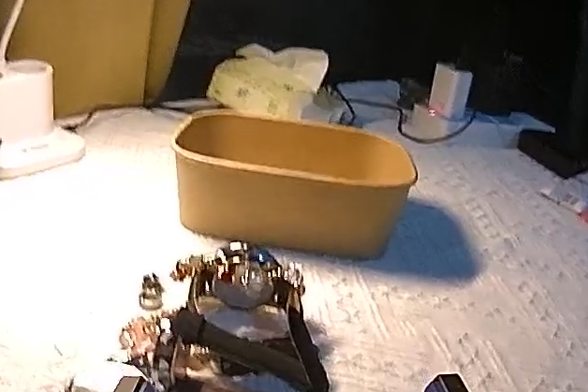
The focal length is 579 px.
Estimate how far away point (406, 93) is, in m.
0.753
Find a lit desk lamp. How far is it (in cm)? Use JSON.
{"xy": [20, 128], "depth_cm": 44.7}
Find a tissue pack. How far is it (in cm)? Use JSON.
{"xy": [268, 81], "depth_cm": 56.5}
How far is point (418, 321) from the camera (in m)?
0.325
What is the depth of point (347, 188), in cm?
34.8
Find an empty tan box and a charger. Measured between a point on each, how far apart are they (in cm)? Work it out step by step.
Empty tan box: at (292, 181), depth ≈ 34.8 cm
Charger: at (446, 99), depth ≈ 63.9 cm
Gap across the image ≈ 21.9 cm
Depth gap = 63.9 - 34.8 = 29.1 cm
Distance = √(gap across the image² + depth gap²) = √(21.9² + 29.1²) = 36.4 cm
